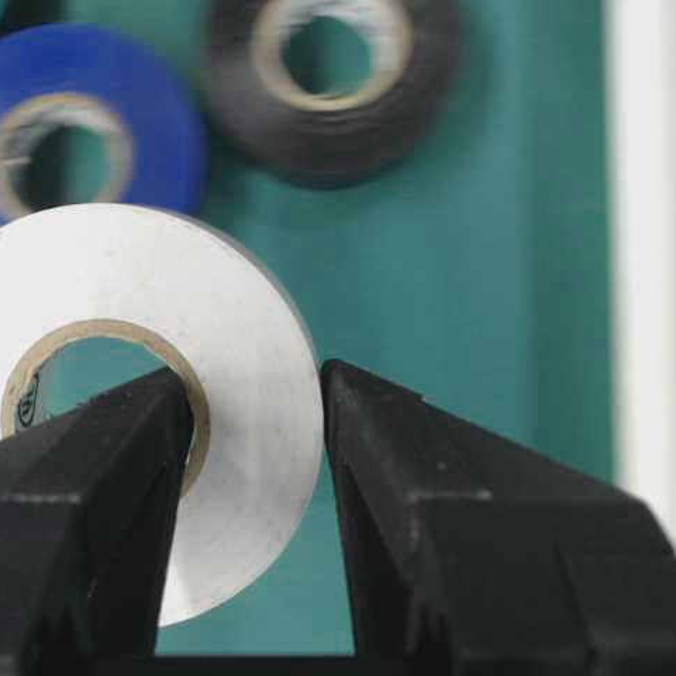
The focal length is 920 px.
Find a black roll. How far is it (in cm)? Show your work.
Pixel: (321, 141)
Edges: (207, 93), (445, 93)
Apparent size = 445 - 207 = 238 px
Real size ~ 6.1 cm
Distance from the camera = focal length * real size / apparent size = 920 * 6.1 / 238 = 23.6 cm
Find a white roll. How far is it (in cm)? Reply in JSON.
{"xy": [65, 275], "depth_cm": 14.5}
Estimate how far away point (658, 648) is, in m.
0.071
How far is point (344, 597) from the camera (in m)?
0.249
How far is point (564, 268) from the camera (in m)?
0.250
